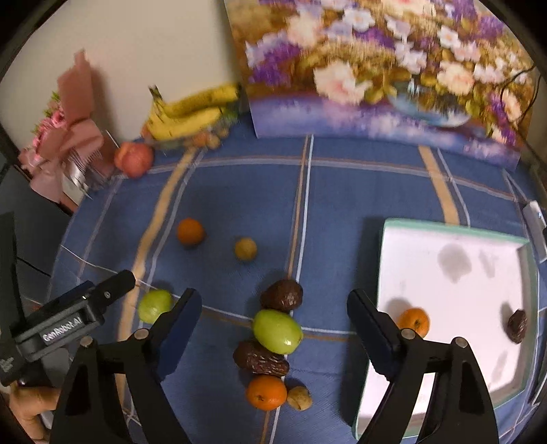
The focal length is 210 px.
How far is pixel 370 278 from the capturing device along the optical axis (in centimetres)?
20.6

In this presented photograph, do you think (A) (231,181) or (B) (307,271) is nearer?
(B) (307,271)

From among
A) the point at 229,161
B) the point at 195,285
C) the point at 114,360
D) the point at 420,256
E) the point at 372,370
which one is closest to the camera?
the point at 114,360

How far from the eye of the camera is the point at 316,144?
0.310m

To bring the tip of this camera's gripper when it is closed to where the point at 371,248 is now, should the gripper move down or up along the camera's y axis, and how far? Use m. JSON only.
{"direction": "up", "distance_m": 0.021}

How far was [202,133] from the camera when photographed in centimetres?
33.4

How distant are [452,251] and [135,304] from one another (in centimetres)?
43.2

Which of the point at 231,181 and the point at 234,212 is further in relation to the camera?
the point at 231,181

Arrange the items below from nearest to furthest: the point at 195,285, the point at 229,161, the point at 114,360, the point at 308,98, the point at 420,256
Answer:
the point at 114,360 → the point at 420,256 → the point at 195,285 → the point at 308,98 → the point at 229,161

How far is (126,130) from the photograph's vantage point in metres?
0.438

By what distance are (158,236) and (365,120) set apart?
0.373 meters

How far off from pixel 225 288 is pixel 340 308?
13.0cm

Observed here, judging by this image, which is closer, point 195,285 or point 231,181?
point 195,285

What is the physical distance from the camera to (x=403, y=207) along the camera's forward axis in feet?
0.753

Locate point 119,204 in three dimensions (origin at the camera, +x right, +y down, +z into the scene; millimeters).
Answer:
(-324, -63, 354)

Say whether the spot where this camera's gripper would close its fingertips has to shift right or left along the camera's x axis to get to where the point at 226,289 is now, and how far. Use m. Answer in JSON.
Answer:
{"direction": "left", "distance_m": 0.054}

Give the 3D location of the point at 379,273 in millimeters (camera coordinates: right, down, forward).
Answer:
(101, 37, 178)

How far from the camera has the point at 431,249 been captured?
0.198 metres

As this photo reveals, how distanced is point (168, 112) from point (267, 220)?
31.6 centimetres

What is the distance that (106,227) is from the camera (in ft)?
1.091

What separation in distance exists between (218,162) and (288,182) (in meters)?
0.135

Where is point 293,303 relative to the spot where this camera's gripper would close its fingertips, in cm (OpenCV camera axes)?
(1.8, 2.9, 6.2)

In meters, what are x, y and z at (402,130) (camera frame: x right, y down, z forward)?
(0.214, -0.172, 0.267)

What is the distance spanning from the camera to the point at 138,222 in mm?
314

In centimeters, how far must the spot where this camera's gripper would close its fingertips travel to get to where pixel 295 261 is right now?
10.6

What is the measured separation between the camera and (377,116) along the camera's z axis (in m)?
0.264

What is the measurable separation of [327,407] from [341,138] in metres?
0.376
